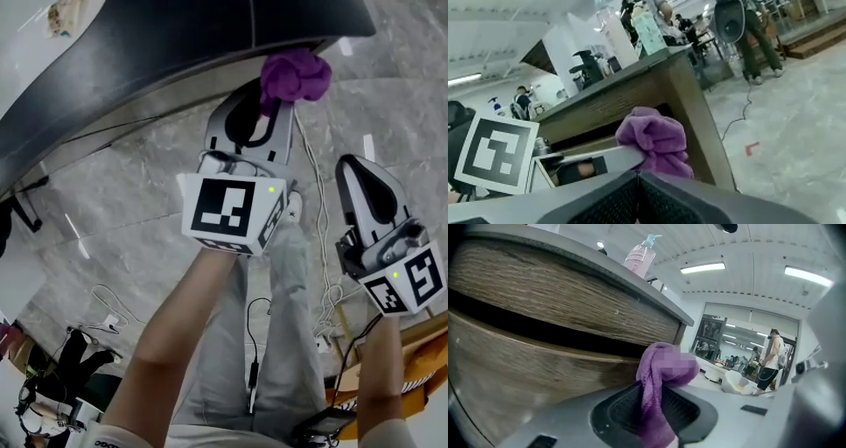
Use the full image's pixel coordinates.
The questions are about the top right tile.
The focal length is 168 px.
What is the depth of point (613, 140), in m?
0.271
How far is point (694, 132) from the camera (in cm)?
22.2
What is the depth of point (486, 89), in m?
3.515
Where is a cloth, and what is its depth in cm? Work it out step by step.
Pixel: (655, 133)
Edge pixels: (620, 125), (688, 159)
Size in the image = sqrt((688 - 620)^2 + (159 - 125)^2) = 76 px
Actual size ≈ 9.1 cm
Distance = focal length * actual size / size in the image = 168 * 9.1 / 76 = 20.1 cm
